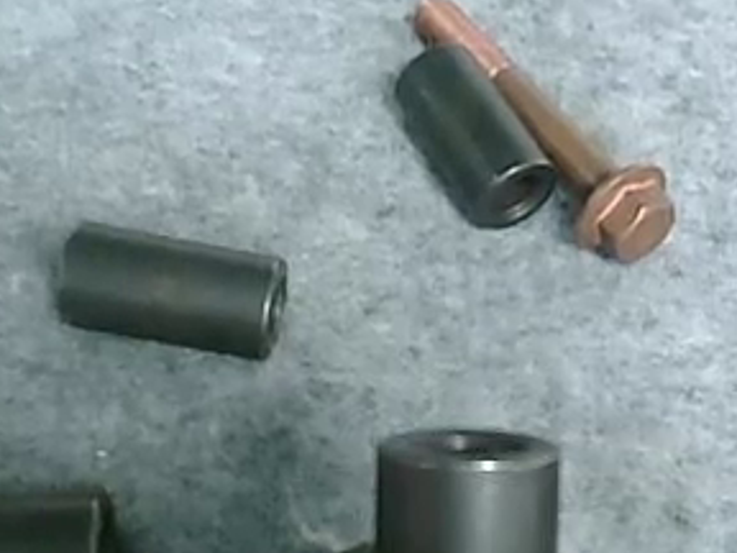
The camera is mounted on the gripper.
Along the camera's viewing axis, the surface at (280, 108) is 23.1 cm out.
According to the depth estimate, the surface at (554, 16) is 25.4 cm from the camera.
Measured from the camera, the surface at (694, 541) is 17.9 cm away.
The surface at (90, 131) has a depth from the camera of 22.3 cm.
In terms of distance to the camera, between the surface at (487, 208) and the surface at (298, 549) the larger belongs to the surface at (487, 208).
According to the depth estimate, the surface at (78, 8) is 24.3 cm from the camera.
